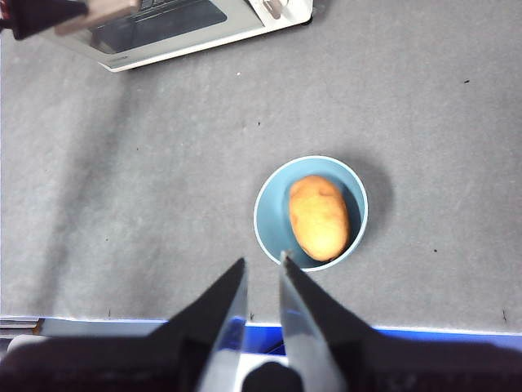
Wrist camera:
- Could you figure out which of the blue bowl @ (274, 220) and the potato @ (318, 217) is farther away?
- The blue bowl.
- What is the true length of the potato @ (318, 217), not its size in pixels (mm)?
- About 91 millimeters.
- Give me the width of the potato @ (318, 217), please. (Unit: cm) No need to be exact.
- About 6 centimeters.
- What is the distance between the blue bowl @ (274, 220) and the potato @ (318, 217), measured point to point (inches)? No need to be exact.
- About 3 inches.
